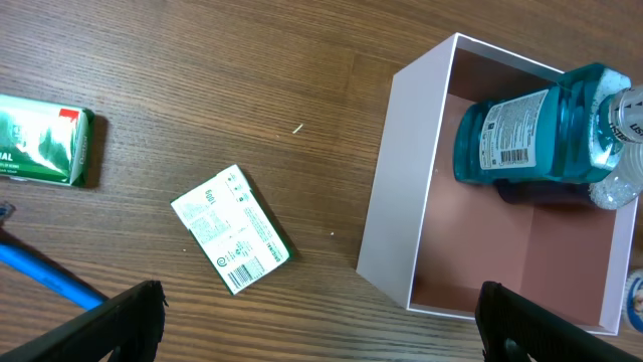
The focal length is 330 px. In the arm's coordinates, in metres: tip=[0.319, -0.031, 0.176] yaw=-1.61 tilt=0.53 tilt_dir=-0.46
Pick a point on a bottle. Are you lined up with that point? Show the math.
Bottle: pixel (550, 135)
Where the gripper would land: (271, 230)
Error right in the picture ≈ 0.181 m
Error up in the picture ≈ 0.071 m
Picture right, in the arm's axes = (cos(yaw), sin(yaw)) = (cos(-1.61), sin(-1.61)) = (-0.039, -0.999)
Picture up, in the arm's axes = (-sin(yaw), cos(yaw)) = (0.999, -0.039)
Move = error right × picture right + error up × picture up = 0.181 × (-0.039, -0.999) + 0.071 × (0.999, -0.039) = (0.064, -0.184) m
Target = tip + move = (0.319, -0.031) + (0.064, -0.184) = (0.383, -0.215) m
Length of the move = √(0.064² + (-0.184)²) = 0.195 m
Lined up (within 0.02 m)? 0.195 ≥ 0.02, so no
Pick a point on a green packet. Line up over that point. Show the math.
Green packet: pixel (45, 129)
Where the gripper would land: (271, 230)
Error right in the picture ≈ -0.153 m
Error up in the picture ≈ 0.071 m
Picture right, in the arm's axes = (cos(yaw), sin(yaw)) = (cos(-1.61), sin(-1.61)) = (-0.039, -0.999)
Picture up, in the arm's axes = (-sin(yaw), cos(yaw)) = (0.999, -0.039)
Move = error right × picture right + error up × picture up = -0.153 × (-0.039, -0.999) + 0.071 × (0.999, -0.039) = (0.077, 0.150) m
Target = tip + move = (0.319, -0.031) + (0.077, 0.150) = (0.396, 0.119) m
Length of the move = √(0.077² + 0.150²) = 0.169 m
Lined up before moving (within 0.02 m)? 0.169 ≥ 0.02, so no
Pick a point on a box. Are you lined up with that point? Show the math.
Box: pixel (452, 239)
Where the gripper would land: (271, 230)
Error right in the picture ≈ 0.181 m
Error up in the picture ≈ -0.016 m
Picture right, in the arm's axes = (cos(yaw), sin(yaw)) = (cos(-1.61), sin(-1.61)) = (-0.039, -0.999)
Picture up, in the arm's axes = (-sin(yaw), cos(yaw)) = (0.999, -0.039)
Move = error right × picture right + error up × picture up = 0.181 × (-0.039, -0.999) + (-0.016) × (0.999, -0.039) = (-0.023, -0.180) m
Target = tip + move = (0.319, -0.031) + (-0.023, -0.180) = (0.296, -0.211) m
Length of the move = √((-0.023)² + (-0.180)²) = 0.181 m
Lined up (within 0.02 m)? 0.181 ≥ 0.02, so no
